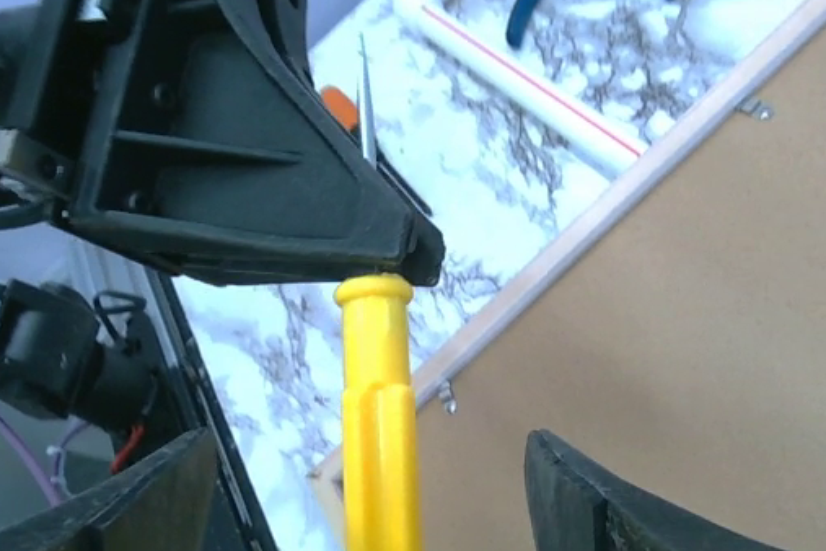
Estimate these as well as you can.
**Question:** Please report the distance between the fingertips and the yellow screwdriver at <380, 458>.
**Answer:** 0.016 m from the fingertips.

